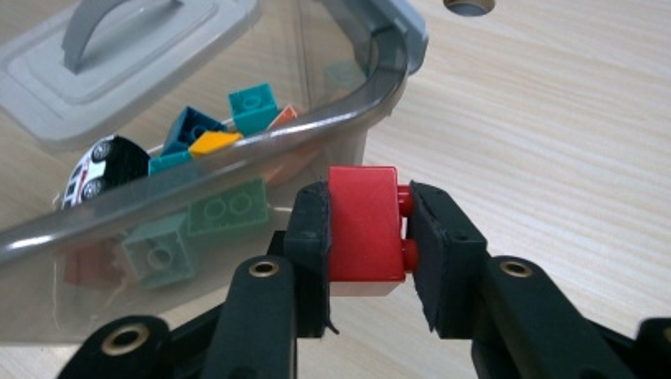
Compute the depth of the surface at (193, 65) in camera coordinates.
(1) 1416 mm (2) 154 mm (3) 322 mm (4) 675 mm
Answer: 3
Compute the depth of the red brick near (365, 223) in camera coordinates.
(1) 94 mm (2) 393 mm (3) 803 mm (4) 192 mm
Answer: 1
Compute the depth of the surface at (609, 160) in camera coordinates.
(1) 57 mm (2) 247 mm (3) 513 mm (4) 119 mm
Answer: 2
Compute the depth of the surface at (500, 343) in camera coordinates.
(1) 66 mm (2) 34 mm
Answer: 1
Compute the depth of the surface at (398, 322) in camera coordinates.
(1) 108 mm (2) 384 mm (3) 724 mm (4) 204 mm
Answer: 4
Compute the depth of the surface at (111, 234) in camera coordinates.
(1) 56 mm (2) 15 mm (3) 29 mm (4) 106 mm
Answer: 4
